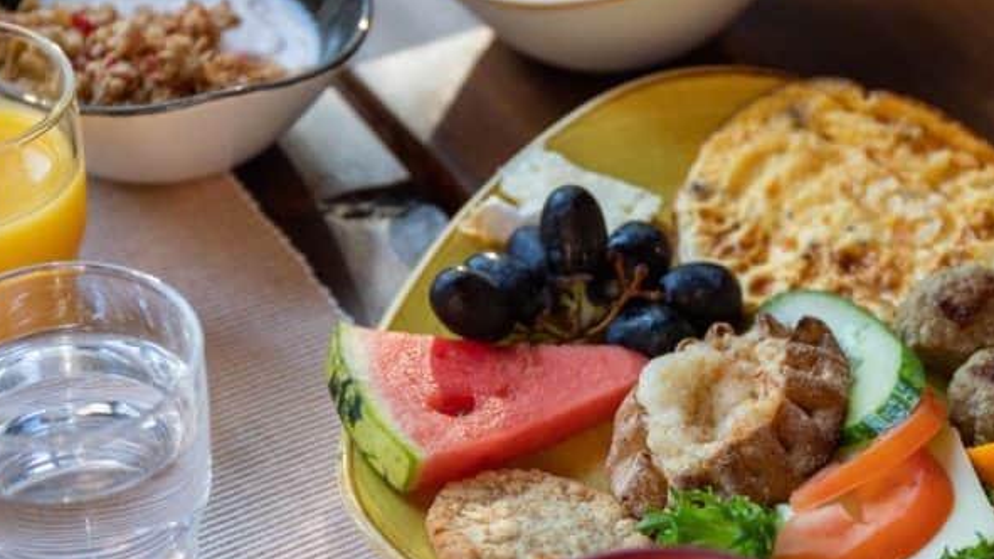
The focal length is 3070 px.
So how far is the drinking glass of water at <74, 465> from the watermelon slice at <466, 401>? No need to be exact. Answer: roughly 104mm
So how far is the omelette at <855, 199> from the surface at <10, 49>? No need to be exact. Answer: roughly 247mm
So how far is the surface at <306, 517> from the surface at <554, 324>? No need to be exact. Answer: roughly 89mm
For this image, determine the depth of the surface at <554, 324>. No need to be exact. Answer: roughly 846mm
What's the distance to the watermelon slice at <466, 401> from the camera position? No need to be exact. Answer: roughly 807mm
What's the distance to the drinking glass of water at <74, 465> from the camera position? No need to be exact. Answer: roughly 794mm
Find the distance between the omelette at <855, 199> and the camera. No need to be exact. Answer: roughly 888mm
